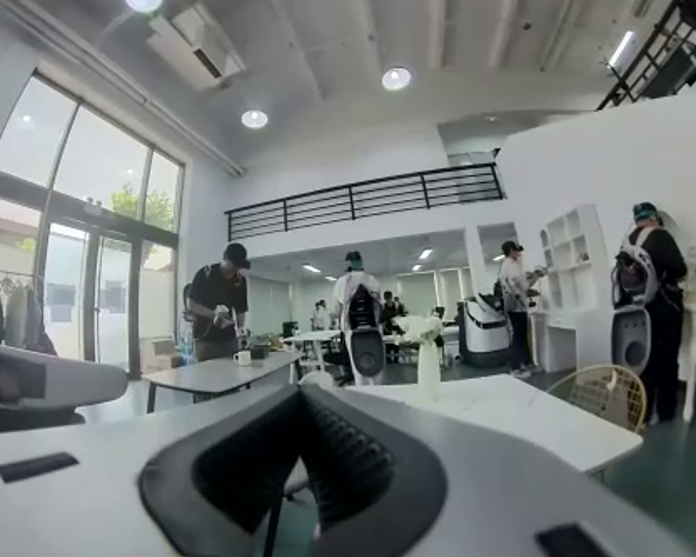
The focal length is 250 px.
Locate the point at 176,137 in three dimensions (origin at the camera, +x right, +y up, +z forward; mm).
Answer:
(-3386, 2886, 3918)

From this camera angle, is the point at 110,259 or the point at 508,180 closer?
the point at 110,259

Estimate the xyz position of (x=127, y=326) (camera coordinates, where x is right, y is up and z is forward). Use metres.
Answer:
(-3.485, -0.826, 3.096)

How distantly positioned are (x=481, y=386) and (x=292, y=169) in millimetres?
5657

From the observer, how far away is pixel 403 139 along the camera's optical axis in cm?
493.2

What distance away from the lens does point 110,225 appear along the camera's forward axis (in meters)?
2.833

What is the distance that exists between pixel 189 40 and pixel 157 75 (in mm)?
1295

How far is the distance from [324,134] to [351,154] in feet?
2.785

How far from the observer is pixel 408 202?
481.7cm

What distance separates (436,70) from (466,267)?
5252 millimetres

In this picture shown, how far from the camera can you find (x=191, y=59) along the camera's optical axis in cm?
266.9

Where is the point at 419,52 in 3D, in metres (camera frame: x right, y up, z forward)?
(1.702, 4.643, 4.188)

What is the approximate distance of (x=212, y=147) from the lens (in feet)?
14.914

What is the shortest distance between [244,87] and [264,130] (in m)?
1.381

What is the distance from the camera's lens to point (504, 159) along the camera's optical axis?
3938mm

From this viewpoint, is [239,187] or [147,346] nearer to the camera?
[147,346]

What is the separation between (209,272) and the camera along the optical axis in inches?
73.42

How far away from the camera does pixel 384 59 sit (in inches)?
170.07

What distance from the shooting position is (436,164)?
476.3 cm

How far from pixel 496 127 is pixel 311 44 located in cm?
442.5
